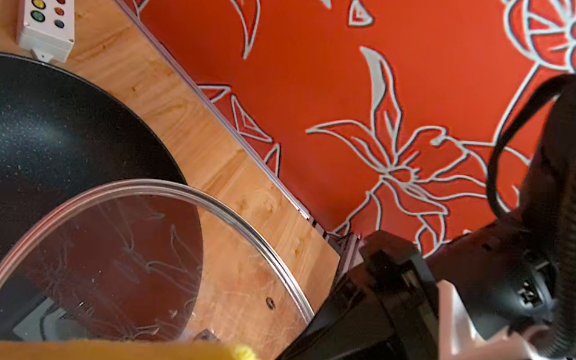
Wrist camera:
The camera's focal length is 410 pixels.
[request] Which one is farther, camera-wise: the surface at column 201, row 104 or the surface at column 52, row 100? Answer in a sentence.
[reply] Measured from the camera, the farther of the surface at column 201, row 104 and the surface at column 52, row 100 is the surface at column 201, row 104.
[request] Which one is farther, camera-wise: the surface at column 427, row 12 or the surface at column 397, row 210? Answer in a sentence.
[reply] Measured from the camera, the farther of the surface at column 427, row 12 and the surface at column 397, row 210 is the surface at column 397, row 210.
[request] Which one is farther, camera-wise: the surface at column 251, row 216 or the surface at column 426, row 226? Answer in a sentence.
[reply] Measured from the camera, the farther of the surface at column 251, row 216 and the surface at column 426, row 226 is the surface at column 426, row 226.
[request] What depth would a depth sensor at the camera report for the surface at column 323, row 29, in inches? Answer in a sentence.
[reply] Measured from the camera, the surface at column 323, row 29 is 25.9 inches away.
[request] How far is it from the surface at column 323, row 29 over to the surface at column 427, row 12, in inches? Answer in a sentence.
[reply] The surface at column 323, row 29 and the surface at column 427, row 12 are 5.9 inches apart.
